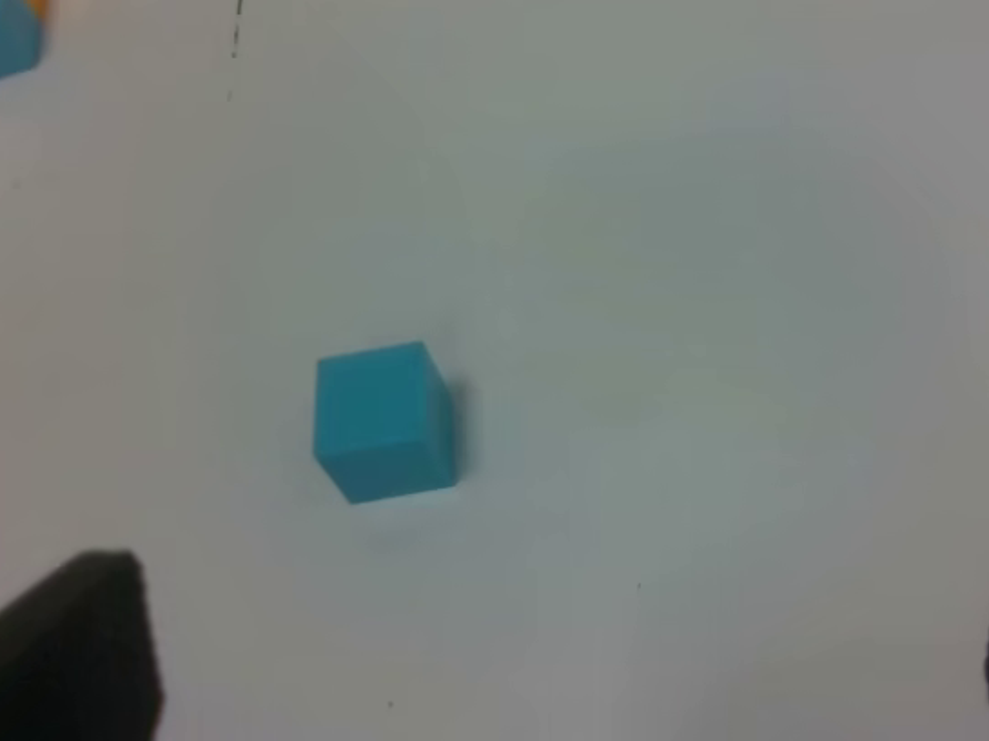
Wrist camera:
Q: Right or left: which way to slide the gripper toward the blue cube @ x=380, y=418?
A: left
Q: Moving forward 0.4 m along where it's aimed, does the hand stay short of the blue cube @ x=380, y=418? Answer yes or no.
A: No.
